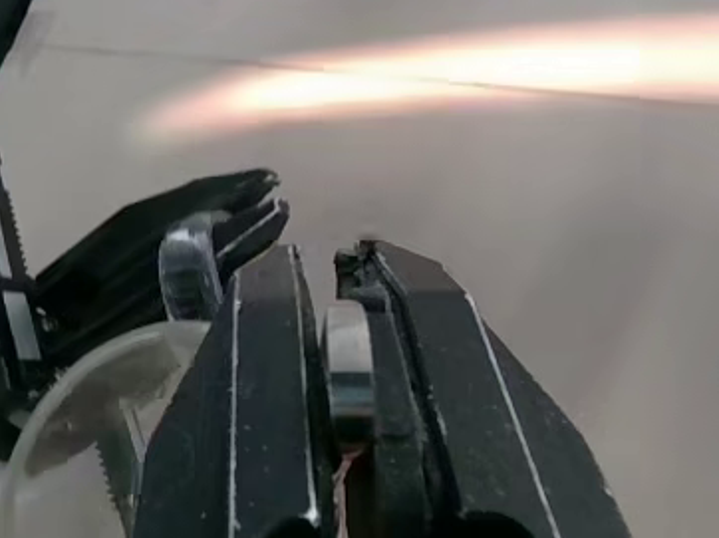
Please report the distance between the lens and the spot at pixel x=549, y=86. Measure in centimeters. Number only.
23.9
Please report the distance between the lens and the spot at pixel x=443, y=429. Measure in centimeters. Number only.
6.6
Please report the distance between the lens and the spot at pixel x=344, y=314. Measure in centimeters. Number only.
7.4
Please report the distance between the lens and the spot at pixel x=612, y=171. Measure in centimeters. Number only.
21.6
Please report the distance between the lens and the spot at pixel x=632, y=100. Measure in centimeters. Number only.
21.9
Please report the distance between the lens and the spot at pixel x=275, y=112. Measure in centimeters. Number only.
32.6
